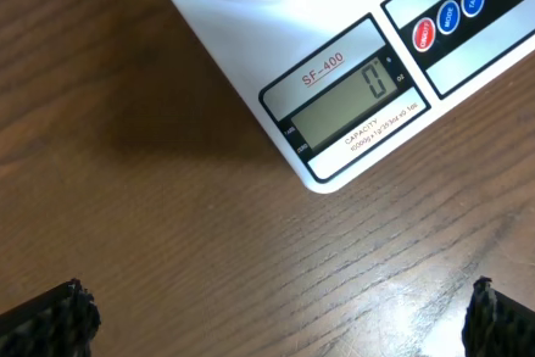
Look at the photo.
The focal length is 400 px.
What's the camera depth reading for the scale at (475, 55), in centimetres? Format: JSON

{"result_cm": 19.4}

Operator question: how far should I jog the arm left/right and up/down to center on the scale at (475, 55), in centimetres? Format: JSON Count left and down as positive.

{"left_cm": -9.5, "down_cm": -3.8}

